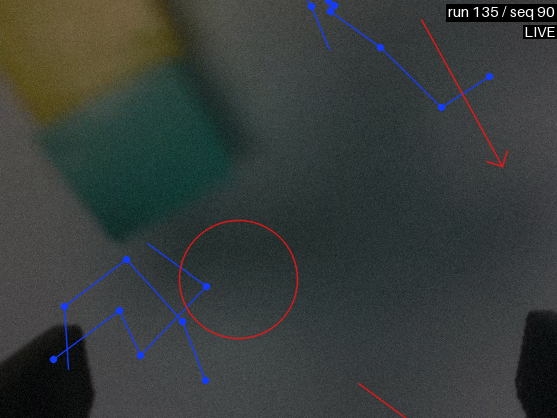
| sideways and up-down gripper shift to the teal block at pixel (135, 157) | 4.4 centimetres to the left; 2.7 centimetres up. |
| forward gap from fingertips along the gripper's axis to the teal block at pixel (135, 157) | 5.3 centimetres. |
